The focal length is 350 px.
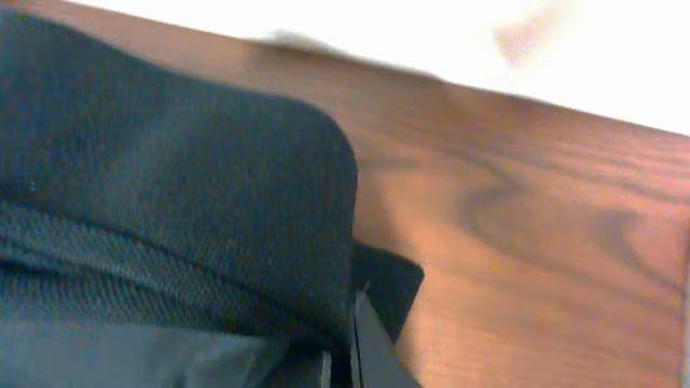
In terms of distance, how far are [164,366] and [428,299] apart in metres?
0.160

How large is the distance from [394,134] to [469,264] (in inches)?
4.03

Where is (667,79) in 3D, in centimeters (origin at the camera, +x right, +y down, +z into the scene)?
(18.0, -6.3, 19.1)

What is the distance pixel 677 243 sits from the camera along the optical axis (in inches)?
9.07

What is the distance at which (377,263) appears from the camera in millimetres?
230

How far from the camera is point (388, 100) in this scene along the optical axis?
0.253 meters

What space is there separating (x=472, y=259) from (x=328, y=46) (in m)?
0.177

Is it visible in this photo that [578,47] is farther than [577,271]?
No

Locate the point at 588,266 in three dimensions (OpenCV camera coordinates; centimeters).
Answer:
(16.3, 4.9, 22.9)

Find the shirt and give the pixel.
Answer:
[162, 194]

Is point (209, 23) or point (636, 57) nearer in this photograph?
point (636, 57)

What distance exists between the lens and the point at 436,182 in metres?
0.241

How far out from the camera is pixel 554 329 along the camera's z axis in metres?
0.223

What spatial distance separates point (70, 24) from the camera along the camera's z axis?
269 mm

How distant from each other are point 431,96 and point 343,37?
76 mm

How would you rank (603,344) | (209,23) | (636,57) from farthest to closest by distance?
(209,23)
(603,344)
(636,57)

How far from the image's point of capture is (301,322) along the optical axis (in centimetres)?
7.4

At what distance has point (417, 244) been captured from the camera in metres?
0.234
